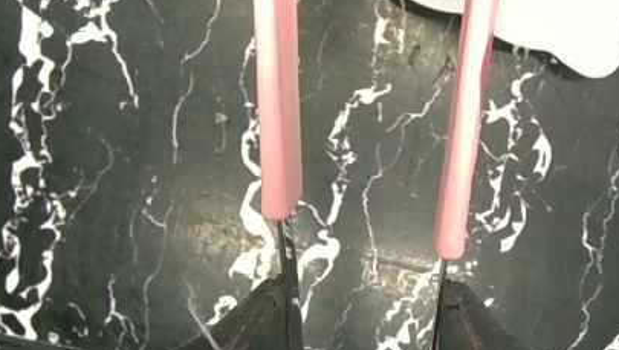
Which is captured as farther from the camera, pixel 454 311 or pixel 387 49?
pixel 387 49

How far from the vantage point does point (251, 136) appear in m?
0.41

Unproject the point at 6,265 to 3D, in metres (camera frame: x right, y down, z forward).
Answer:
(-0.181, 0.055, 0.422)

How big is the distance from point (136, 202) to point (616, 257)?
12.17 inches

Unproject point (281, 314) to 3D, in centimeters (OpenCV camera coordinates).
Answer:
(-0.5, 2.7, 12.8)

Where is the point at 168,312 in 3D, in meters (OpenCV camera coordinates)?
(-0.087, 0.087, 0.425)

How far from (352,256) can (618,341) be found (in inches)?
7.61

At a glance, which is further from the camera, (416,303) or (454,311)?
(416,303)

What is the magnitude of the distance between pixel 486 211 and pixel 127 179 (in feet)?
0.73

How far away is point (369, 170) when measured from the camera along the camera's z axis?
412 millimetres

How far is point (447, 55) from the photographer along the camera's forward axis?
0.40 meters

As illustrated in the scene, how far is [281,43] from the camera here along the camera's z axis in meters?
0.14

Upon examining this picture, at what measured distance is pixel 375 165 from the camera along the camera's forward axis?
0.41 meters

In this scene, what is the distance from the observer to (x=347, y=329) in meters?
0.42

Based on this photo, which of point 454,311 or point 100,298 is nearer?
point 454,311

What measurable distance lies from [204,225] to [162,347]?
84mm

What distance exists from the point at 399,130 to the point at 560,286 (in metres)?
0.15

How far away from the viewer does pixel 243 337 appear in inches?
4.16

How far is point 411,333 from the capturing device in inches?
16.73

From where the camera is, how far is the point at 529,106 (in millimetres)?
405

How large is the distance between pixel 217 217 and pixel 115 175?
65mm
